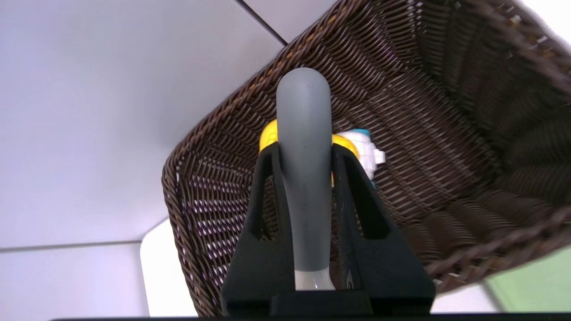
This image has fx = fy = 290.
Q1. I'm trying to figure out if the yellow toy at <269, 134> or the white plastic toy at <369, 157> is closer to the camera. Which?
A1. the yellow toy

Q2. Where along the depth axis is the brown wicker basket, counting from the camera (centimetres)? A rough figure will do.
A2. 23 cm

